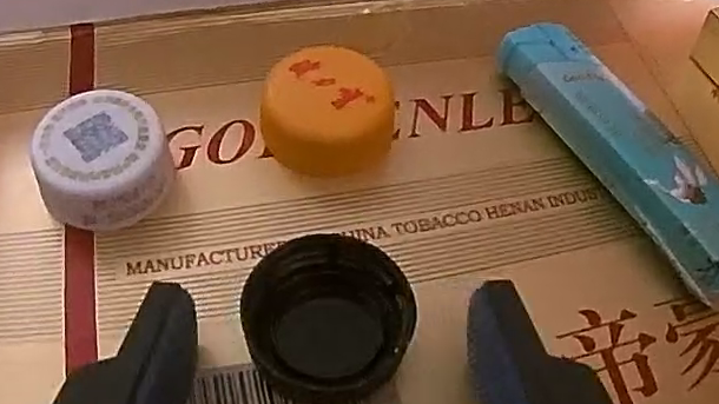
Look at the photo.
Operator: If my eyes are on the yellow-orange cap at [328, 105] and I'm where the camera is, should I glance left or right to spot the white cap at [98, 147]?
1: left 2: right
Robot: 1
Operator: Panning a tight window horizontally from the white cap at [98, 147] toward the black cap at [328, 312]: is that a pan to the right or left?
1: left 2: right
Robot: 2
